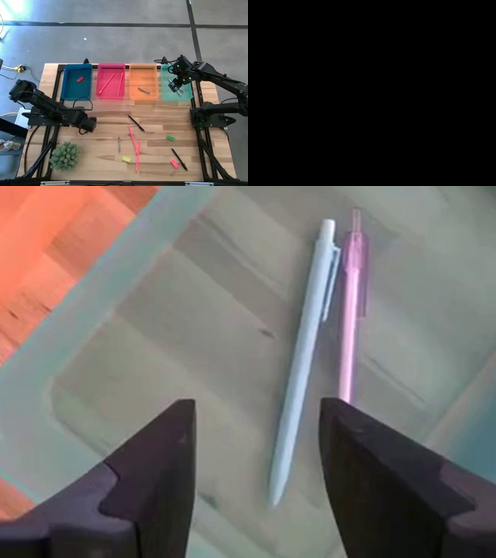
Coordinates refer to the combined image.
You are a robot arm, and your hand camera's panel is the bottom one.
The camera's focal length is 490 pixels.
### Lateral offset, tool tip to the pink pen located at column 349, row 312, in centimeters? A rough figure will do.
right: 6cm

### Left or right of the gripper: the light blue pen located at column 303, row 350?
right

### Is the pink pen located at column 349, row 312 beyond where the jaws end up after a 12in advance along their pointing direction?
nope

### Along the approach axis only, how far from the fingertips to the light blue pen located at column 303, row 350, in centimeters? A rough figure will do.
14cm

